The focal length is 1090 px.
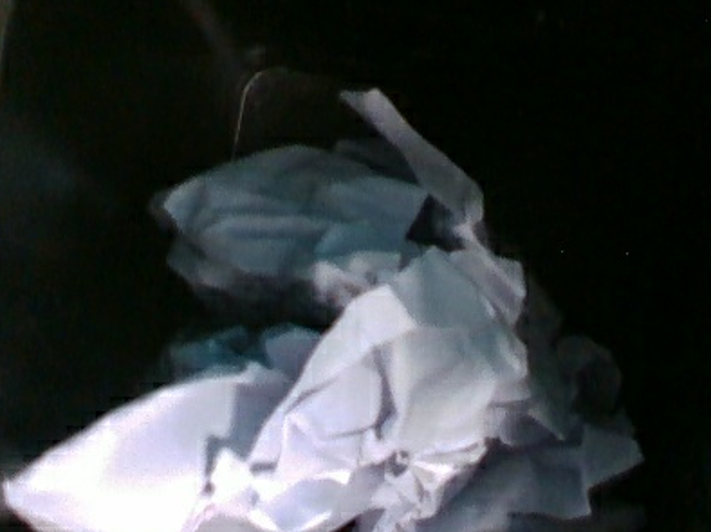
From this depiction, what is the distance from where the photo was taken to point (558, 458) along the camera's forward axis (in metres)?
0.175

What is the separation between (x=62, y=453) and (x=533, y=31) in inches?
3.69

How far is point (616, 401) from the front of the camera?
0.655 ft

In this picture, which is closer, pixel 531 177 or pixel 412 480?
pixel 412 480

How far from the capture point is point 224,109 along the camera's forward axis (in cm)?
22.0

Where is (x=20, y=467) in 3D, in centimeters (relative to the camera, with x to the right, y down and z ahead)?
(-3.9, 2.4, 12.8)

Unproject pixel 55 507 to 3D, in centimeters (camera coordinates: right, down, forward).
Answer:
(-3.3, 2.7, 12.1)

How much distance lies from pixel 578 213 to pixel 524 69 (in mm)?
43

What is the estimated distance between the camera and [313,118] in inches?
8.90

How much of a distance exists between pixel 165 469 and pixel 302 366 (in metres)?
0.020

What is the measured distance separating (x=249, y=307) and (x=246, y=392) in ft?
0.077

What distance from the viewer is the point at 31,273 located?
0.121 metres

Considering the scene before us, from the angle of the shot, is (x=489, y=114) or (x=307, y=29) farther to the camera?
(x=489, y=114)

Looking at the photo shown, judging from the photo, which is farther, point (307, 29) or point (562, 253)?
point (562, 253)

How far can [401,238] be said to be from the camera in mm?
146

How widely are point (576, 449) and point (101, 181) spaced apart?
0.088 meters

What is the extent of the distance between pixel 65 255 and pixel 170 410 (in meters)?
0.023

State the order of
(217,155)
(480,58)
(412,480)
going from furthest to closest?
(217,155), (480,58), (412,480)

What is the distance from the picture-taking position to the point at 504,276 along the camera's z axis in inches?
5.87

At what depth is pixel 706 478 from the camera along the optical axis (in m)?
0.176

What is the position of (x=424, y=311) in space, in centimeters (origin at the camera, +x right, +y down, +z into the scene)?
(0.8, 0.5, 13.2)

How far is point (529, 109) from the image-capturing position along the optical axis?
221 mm

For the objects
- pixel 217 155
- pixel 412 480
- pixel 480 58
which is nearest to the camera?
pixel 412 480
